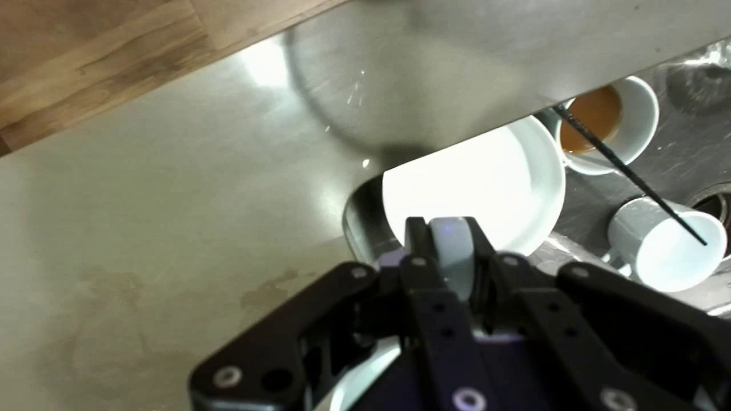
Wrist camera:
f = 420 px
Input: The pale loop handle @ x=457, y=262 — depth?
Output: 13.9 cm
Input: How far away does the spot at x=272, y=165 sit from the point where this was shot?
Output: 25.1 cm
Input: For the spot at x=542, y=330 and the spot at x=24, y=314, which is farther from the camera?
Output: the spot at x=24, y=314
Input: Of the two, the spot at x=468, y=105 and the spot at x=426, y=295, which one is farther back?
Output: the spot at x=468, y=105
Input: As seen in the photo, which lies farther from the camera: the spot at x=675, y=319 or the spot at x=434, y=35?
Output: the spot at x=434, y=35
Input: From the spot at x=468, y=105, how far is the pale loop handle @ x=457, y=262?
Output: 12.8 cm
